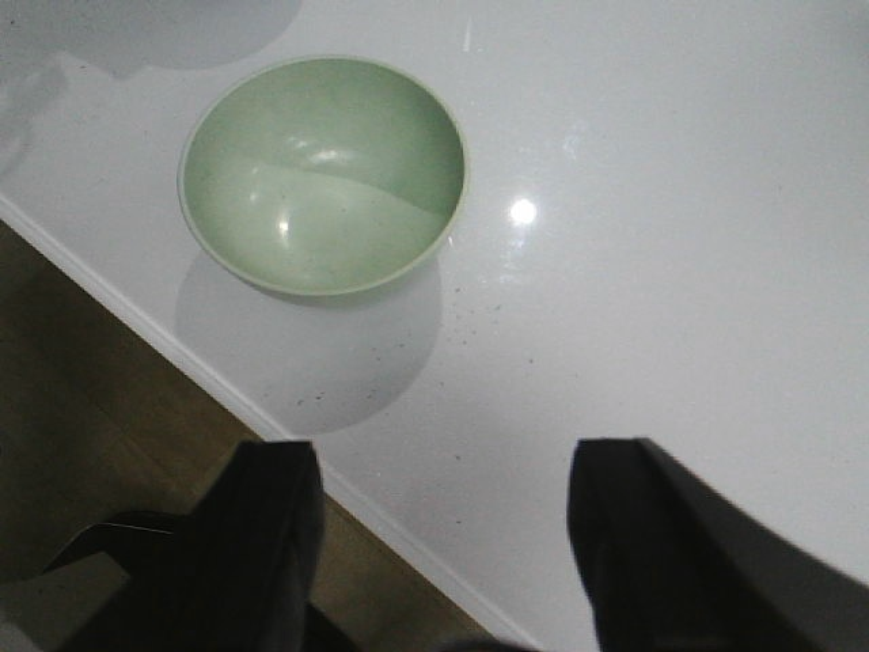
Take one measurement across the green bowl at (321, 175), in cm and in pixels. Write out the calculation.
True size: about 12.9 cm
Edges: (179, 176), (463, 176)
Size in pixels = 463 - 179 = 284 px
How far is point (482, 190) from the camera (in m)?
0.385
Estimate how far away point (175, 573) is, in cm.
8.0
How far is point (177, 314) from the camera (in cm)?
34.7
